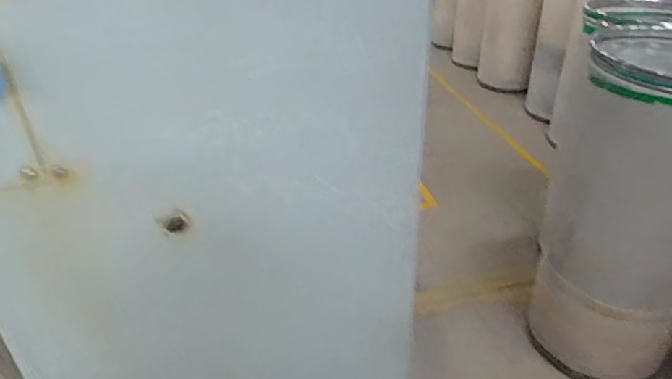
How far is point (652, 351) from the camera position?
4.977 feet

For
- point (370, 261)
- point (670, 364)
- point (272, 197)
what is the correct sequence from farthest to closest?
point (670, 364), point (370, 261), point (272, 197)

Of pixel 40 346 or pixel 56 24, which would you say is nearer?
pixel 56 24

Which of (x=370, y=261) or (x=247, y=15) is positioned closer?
(x=247, y=15)

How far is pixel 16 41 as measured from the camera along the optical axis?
59.1cm

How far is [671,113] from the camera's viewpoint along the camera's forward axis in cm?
122.9

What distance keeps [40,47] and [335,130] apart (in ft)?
1.130

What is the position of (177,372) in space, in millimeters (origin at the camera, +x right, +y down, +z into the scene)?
(-261, 306, 881)

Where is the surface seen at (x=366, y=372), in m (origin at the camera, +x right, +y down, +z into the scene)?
(0.062, 0.361, 1.002)

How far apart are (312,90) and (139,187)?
26.5 centimetres

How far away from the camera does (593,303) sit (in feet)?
5.180

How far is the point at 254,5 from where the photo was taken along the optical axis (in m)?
0.613

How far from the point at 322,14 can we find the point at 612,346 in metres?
1.515

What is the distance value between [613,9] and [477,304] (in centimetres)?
133.4

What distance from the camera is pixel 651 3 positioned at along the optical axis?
6.172ft

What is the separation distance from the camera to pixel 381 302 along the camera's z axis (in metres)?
0.891

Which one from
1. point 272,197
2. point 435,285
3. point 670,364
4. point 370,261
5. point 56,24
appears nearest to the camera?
point 56,24

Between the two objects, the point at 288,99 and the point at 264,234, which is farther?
the point at 264,234

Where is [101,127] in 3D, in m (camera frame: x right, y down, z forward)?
(-0.285, -0.075, 0.667)

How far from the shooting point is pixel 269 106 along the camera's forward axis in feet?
2.234

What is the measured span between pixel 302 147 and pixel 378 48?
168mm

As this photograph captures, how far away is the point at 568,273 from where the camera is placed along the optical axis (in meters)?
1.631

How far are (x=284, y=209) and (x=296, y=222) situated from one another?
2.8 centimetres
